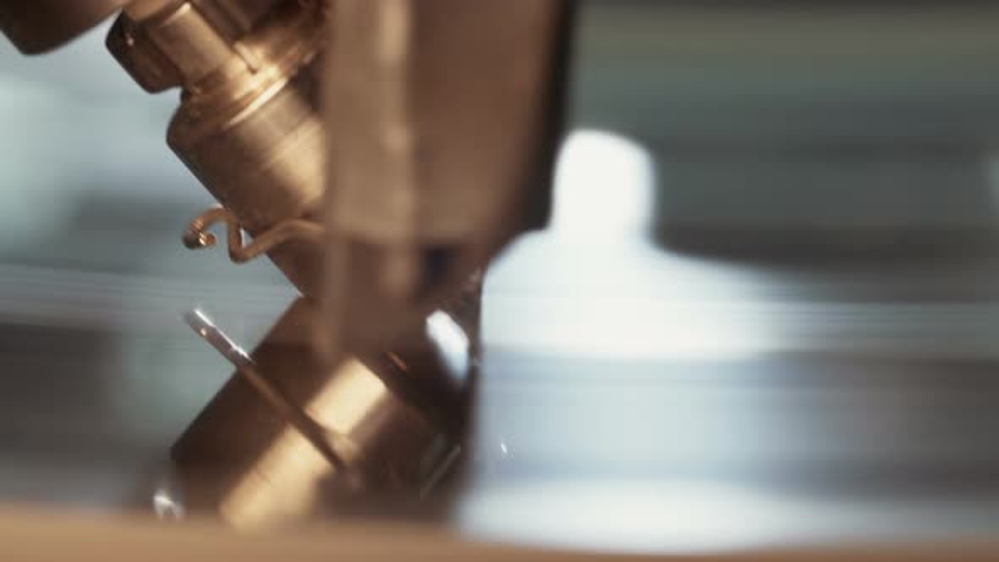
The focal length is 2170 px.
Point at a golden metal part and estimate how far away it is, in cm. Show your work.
Location: (305, 432)
Endpoints: (173, 449), (447, 425)
Size in pixels = √((447 - 173)² + (449 - 425)²) = 275 px
Physical size ≈ 2.3 cm
Depth = focal length × physical size / size in pixels = 2170 × 2.3 / 275 = 18.1 cm
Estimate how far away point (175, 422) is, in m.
0.185
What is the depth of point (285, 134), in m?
0.182
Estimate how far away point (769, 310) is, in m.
0.240
